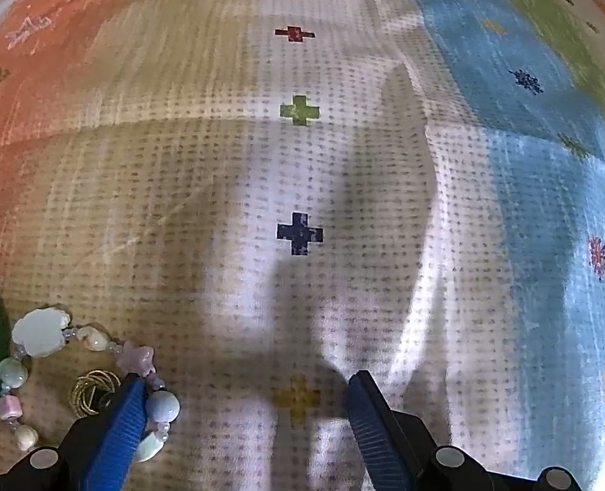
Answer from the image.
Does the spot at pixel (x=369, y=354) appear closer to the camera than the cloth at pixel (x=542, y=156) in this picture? Yes.
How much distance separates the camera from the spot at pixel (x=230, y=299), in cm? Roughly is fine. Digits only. 12
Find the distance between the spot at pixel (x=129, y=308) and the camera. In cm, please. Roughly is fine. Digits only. 12
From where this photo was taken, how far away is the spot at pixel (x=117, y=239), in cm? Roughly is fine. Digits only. 13
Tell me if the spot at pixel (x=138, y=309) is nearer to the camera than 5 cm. No.
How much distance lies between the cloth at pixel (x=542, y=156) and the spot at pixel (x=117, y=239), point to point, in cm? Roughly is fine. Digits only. 19
